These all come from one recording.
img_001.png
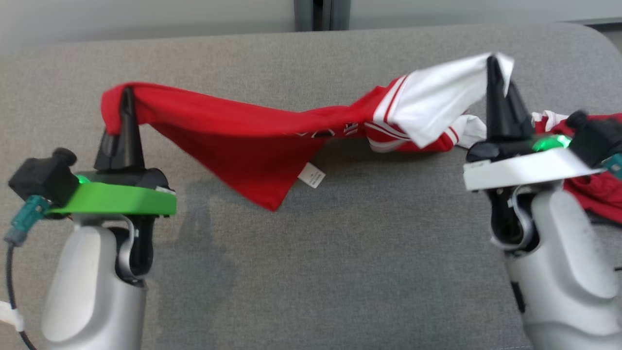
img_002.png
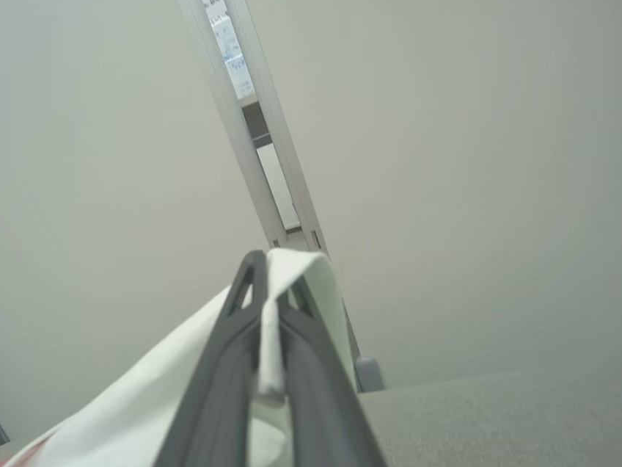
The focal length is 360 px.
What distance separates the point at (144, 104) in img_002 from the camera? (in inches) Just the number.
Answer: 23.6
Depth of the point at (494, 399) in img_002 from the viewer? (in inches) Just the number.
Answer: 13.9
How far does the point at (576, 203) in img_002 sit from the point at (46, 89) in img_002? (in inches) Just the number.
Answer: 35.9
